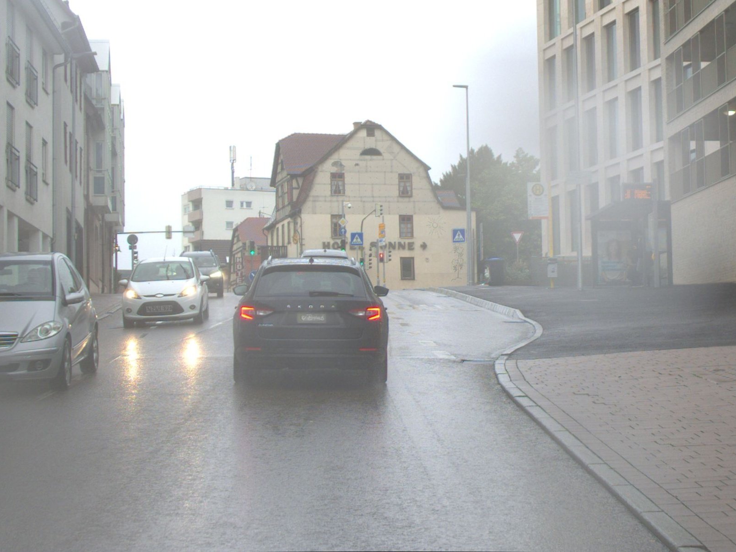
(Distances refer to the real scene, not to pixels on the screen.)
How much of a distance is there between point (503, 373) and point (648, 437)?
7.64m

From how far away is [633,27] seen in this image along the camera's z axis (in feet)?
248

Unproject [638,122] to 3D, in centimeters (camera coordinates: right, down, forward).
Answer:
(1288, -725, 7486)

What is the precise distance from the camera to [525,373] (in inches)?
769

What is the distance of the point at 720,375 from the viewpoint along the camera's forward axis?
1737 centimetres

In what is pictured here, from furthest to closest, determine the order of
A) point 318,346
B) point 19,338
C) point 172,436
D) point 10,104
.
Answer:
1. point 10,104
2. point 19,338
3. point 318,346
4. point 172,436

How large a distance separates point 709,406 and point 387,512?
20.0 ft

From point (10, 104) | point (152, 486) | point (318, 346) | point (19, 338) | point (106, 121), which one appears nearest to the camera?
point (152, 486)

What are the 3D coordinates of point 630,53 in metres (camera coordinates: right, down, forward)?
(12.64, -10.65, 75.75)

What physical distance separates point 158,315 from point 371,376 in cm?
1688

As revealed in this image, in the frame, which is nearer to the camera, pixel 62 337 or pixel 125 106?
pixel 62 337

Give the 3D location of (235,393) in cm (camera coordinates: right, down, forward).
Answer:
(-142, 125, 1683)

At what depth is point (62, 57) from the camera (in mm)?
48644

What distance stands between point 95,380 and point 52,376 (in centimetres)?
75

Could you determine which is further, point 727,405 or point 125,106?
point 125,106

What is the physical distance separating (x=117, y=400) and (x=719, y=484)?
788 centimetres

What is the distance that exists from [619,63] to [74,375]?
2460 inches

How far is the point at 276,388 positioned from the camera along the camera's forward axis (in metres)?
17.2

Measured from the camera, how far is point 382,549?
321 inches

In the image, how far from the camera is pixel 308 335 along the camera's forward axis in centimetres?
1703

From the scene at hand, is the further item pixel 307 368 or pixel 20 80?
pixel 20 80

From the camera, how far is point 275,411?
56.2ft

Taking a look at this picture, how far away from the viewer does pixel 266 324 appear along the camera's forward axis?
17.0 metres
